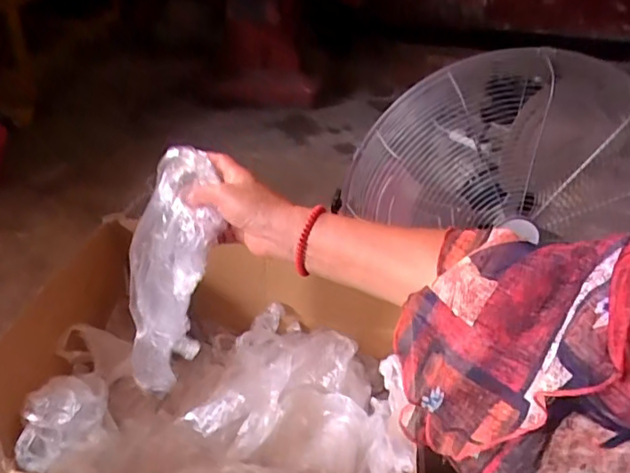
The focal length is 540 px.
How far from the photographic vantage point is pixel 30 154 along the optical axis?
1538 millimetres

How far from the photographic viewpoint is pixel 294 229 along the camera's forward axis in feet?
1.483

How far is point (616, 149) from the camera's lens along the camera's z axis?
859 mm

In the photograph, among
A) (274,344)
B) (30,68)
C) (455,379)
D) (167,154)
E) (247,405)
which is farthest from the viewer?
(30,68)

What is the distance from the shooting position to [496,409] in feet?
1.146

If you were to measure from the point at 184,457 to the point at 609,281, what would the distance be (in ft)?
1.734

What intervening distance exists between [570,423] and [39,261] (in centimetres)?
117.1

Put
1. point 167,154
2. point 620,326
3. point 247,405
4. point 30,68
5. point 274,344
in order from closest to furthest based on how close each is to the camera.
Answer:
point 620,326 < point 167,154 < point 247,405 < point 274,344 < point 30,68

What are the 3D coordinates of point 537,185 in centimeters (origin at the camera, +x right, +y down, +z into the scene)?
(40.3, -9.3, 98.3)

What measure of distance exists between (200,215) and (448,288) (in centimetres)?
24.2

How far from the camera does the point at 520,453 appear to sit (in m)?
0.361

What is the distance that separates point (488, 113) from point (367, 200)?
0.277 m

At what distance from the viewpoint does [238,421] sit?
0.650 meters

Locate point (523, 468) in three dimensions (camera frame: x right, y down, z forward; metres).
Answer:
(0.140, 0.156, 0.366)

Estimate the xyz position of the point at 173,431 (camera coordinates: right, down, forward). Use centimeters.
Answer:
(-16.9, 23.4, 65.2)

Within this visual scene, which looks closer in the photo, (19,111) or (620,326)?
(620,326)

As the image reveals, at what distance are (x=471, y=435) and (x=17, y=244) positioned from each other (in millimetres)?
1221

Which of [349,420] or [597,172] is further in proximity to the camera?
[597,172]

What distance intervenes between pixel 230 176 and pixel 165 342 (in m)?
0.195

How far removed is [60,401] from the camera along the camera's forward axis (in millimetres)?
602

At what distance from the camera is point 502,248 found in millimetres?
372

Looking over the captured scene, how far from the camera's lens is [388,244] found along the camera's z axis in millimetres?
423
